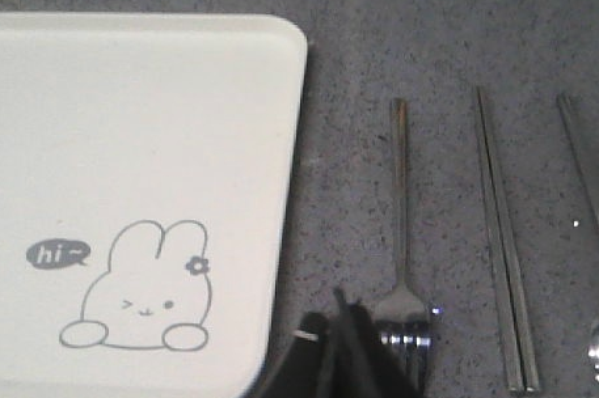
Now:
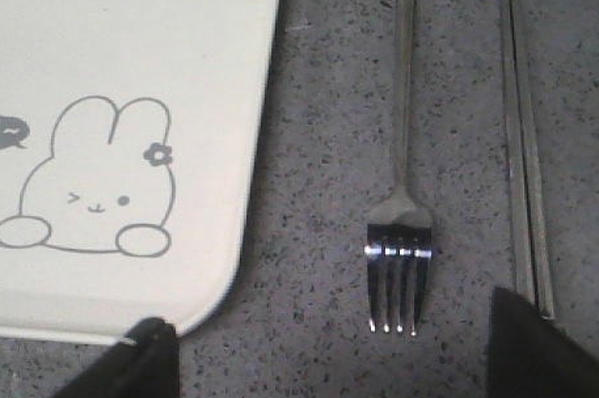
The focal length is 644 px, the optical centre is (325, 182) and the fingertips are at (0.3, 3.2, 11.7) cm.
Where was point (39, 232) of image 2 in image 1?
[98, 333]
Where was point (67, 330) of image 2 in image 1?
out of view
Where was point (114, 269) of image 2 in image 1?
[161, 362]
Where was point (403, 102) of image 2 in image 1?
[401, 215]
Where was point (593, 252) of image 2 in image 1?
[570, 334]
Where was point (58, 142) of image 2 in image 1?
[114, 259]
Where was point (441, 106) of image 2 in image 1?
[432, 217]
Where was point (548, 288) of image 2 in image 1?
[533, 366]
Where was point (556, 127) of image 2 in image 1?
[531, 231]
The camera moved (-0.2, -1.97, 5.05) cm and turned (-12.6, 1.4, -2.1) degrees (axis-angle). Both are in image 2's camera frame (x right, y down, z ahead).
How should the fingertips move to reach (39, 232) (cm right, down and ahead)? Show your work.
Match in image 1: (98, 333)
Lens distortion: small
With the camera's turn undone = (98, 333) rotated by (12.6, -1.4, 2.1) degrees = (83, 181)
Disparity in y = 181 - 232 = -51 px
Pixels from centre = 181 - 182 = -1 px
Depth = (focal length * move down - pixels from centre * move ahead) / disparity = (644 * (-1.97) - (-1) * 5.05) / (-51) = (-1268.68 - (-5.05)) / (-51) = -1263.63 / (-51) = 24.8 cm
Right of the camera: about -10.8 cm
Down from the camera: about 1.9 cm
Offset = (right, down, depth) - fingertips = (-10.8, 1.9, 24.8) - (0.3, 3.2, 11.7) = (-11.1, -1.3, 13.1) cm
Is that point where the fingertips would close? no
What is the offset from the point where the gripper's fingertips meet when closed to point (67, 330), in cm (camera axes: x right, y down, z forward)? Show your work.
Match in image 1: out of view, so can't triangulate
Depth: about 23.1 cm
Right of the camera = (x - centre x) * depth / focal length = (67 - 325) * 23.1 / 644 = -9.3 cm
Down from the camera = (y - centre y) * depth / focal length = (330 - 182) * 23.1 / 644 = 5.3 cm
Offset = (right, down, depth) - fingertips = (-9.3, 5.3, 23.1) - (0.3, 3.2, 11.7) = (-9.6, 2.1, 11.4) cm
Is that point where the fingertips would close? no
